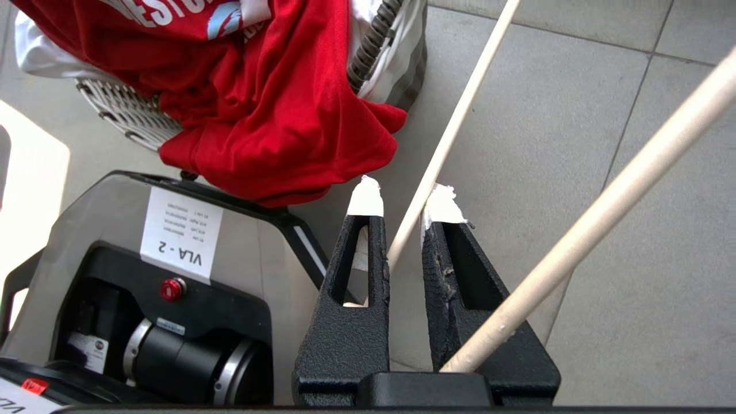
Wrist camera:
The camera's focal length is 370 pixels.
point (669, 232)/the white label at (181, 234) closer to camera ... the white label at (181, 234)
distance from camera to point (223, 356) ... 517mm
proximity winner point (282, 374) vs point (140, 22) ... point (140, 22)
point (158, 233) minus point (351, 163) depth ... 158mm
